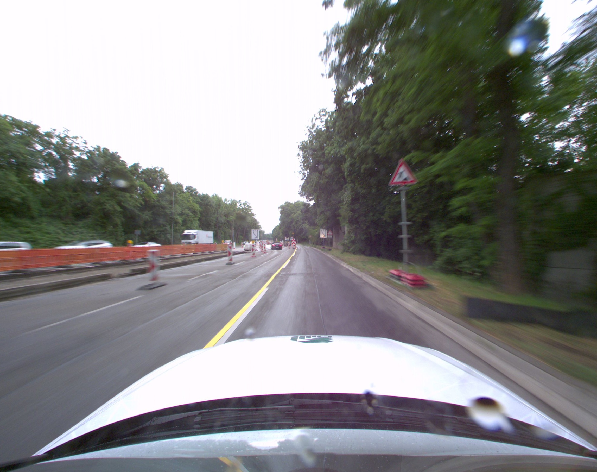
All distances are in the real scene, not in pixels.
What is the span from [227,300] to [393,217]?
11531 millimetres

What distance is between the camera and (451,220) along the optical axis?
12623mm

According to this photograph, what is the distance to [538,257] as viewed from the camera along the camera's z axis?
26.0 feet

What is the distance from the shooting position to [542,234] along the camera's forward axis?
797 cm

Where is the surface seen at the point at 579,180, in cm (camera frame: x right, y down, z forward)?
(885, -171, 761)

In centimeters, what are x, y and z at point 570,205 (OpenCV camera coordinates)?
(866, -94, 770)

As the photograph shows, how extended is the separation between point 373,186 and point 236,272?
1313 cm

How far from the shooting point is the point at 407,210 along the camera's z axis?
46.3 feet

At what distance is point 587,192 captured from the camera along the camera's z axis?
7457 millimetres

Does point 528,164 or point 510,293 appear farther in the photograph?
point 528,164

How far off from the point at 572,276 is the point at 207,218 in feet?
258

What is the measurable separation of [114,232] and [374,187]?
1328 inches

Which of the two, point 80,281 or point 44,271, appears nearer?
point 80,281

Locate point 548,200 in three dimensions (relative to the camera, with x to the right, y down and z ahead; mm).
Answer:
(8168, -1140, 7938)

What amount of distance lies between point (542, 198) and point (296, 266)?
1098cm

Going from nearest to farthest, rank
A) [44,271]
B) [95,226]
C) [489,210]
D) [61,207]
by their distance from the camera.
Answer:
[489,210] → [44,271] → [61,207] → [95,226]

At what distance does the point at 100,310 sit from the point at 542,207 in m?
12.9

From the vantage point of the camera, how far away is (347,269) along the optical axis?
12690 millimetres

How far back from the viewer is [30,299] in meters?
7.74

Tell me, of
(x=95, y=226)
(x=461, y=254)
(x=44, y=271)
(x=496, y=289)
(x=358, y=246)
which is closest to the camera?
(x=496, y=289)

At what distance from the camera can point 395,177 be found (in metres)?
7.84

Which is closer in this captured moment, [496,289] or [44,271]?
[496,289]

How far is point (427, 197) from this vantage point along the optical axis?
12980mm
